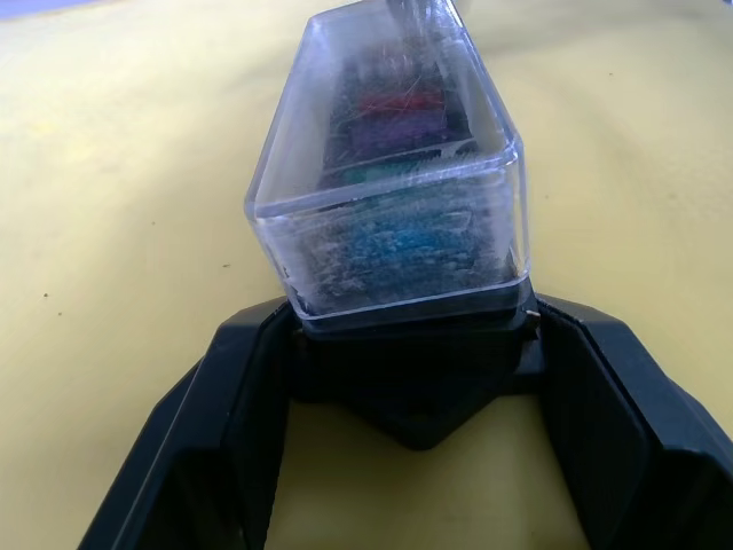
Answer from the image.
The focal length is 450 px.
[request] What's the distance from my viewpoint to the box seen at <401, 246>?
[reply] 6.8 cm.
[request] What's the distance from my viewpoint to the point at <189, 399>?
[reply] 6.2 cm.
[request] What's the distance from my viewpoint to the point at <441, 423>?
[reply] 7.4 cm.
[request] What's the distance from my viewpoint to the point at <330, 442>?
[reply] 8.7 cm.
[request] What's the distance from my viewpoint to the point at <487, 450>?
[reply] 8.3 cm.
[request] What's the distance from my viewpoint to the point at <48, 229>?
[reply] 15.3 cm.
